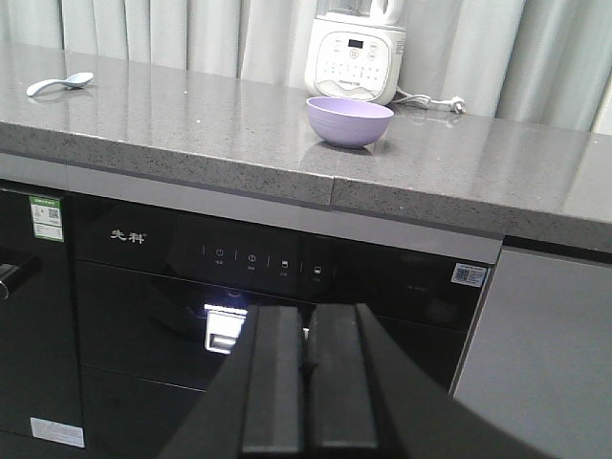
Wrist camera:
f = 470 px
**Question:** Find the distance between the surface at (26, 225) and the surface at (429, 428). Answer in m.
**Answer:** 0.754 m.

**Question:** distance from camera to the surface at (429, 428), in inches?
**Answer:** 2.7 in.

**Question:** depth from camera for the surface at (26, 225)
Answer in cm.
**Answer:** 69.1 cm.

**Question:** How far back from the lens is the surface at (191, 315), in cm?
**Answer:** 72.4 cm.

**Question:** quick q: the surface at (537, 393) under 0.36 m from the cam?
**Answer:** No.

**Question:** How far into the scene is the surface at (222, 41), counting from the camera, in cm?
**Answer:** 118.2 cm.

